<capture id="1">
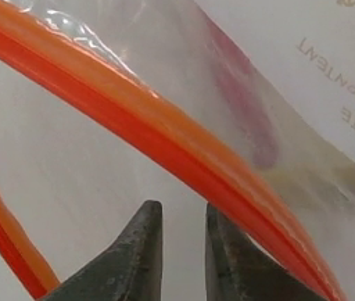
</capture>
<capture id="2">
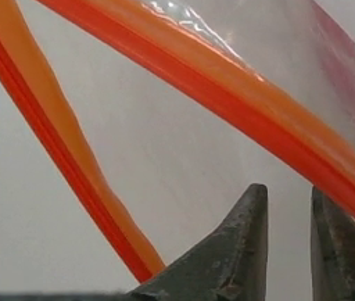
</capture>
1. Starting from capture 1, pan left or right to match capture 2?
Left
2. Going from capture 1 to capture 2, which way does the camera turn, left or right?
Left
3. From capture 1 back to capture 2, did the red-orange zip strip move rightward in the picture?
Yes
